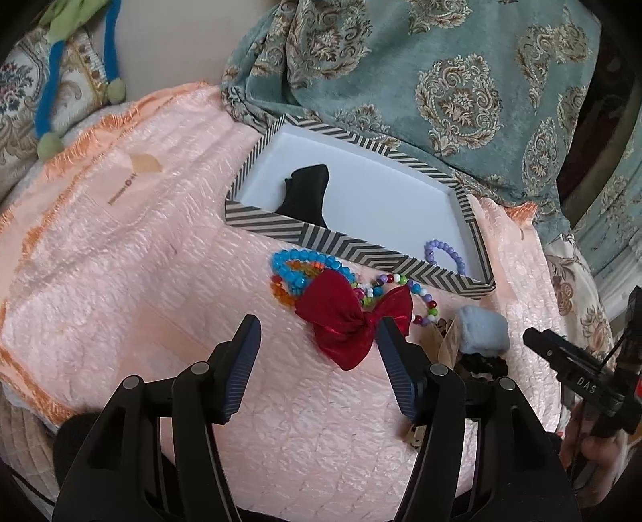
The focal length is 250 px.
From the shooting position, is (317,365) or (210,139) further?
(210,139)

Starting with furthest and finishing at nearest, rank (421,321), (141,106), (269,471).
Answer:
(141,106) > (421,321) > (269,471)

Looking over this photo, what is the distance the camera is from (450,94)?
1.193 ft

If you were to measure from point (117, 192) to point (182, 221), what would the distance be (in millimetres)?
129

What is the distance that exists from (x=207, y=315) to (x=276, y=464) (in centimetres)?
12.9

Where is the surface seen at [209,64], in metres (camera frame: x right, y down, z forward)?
(-0.246, -0.453, 0.386)

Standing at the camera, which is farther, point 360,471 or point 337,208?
point 337,208

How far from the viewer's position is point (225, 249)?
22.0cm

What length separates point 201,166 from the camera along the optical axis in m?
0.25

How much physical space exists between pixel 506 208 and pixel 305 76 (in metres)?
0.53

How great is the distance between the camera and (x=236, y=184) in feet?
0.76

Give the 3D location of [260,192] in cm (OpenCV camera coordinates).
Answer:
(-6.7, -8.2, 27.6)

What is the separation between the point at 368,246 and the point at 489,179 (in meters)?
0.45

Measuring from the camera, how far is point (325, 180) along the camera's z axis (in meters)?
0.26

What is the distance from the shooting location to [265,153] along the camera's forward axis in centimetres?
30.8

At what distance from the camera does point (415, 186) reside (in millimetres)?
380

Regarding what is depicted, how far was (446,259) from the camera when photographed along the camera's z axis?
302mm

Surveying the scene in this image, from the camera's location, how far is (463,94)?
357mm

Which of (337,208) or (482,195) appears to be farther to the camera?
(482,195)

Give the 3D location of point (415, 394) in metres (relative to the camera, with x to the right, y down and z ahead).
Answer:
(0.031, 0.042, 0.067)

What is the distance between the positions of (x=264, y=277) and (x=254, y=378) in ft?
0.29

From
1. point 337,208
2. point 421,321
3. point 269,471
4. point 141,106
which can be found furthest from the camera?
point 141,106

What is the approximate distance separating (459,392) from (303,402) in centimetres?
13.3
